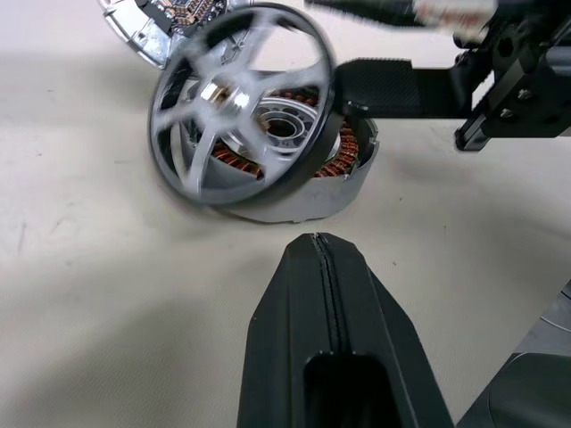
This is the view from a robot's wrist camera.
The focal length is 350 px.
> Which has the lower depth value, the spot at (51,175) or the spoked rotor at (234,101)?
spoked rotor at (234,101)
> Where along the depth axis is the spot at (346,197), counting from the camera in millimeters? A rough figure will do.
158
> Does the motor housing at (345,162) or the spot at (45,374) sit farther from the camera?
motor housing at (345,162)
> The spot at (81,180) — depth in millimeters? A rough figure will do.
153
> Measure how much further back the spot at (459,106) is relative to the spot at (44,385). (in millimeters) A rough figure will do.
35
